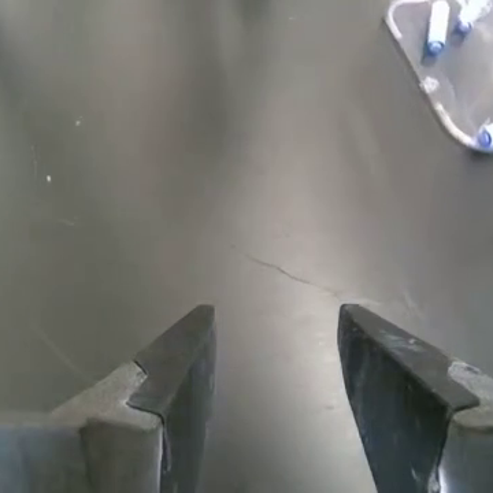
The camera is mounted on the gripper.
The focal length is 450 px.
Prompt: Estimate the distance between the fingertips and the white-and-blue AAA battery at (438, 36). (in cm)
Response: 28.9

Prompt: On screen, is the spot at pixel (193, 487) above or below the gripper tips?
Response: below

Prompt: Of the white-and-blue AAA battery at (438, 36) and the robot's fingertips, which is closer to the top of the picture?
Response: the white-and-blue AAA battery at (438, 36)

